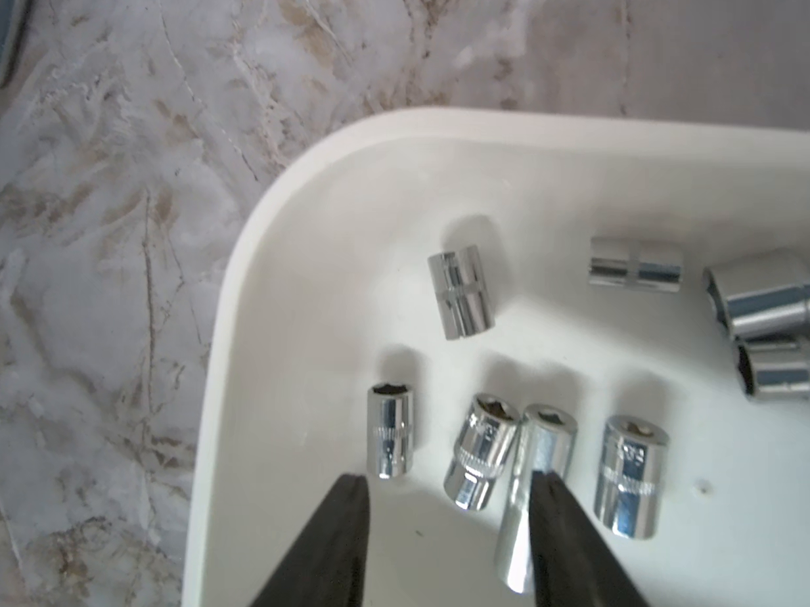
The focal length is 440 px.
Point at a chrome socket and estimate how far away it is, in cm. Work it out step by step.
Location: (488, 431)
Endpoints: (460, 507), (500, 399)
Size in pixels = √((500 − 460)² + (507 − 399)²) = 115 px
Real size ≈ 3.6 cm
Distance from the camera = focal length × real size ÷ size in pixels = 440 × 3.6 ÷ 115 = 13.8 cm
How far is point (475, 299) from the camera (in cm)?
14.9
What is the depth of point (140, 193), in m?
0.199
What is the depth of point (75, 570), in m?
0.210
